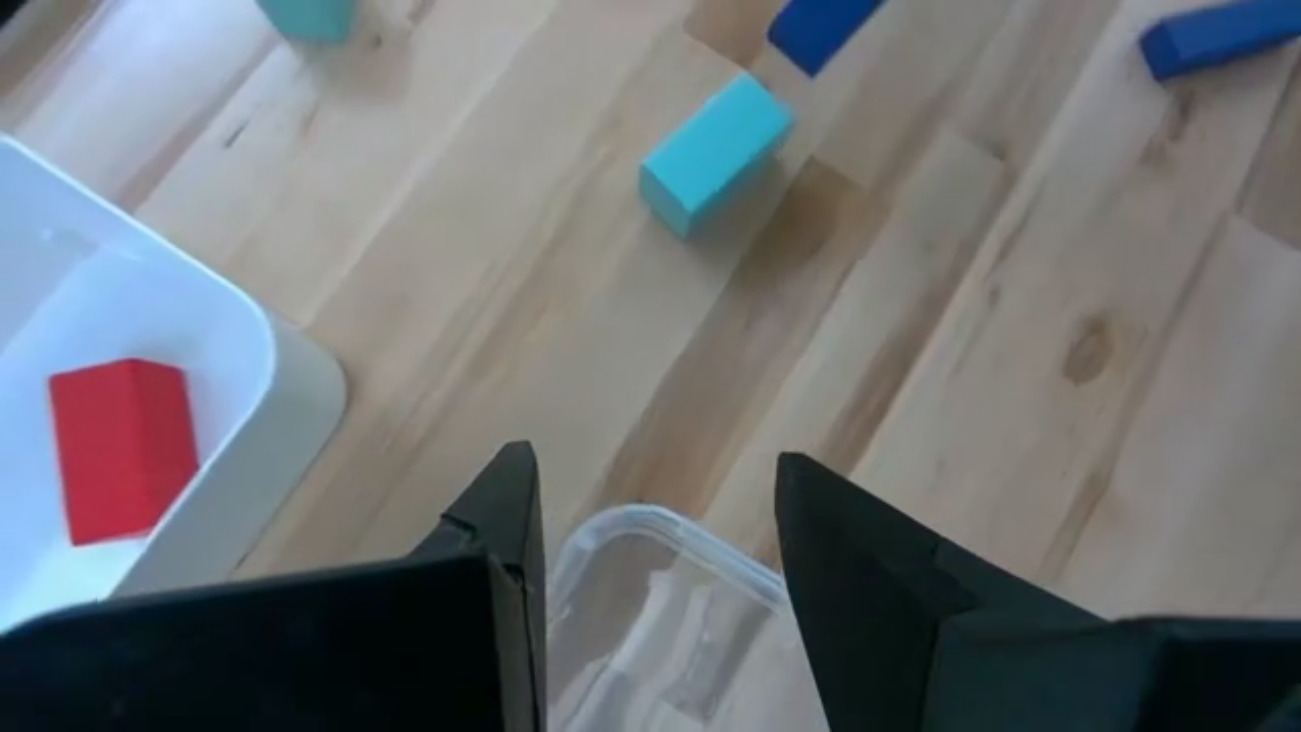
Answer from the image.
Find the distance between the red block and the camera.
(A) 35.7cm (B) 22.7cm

B

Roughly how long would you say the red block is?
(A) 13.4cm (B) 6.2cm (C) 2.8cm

B

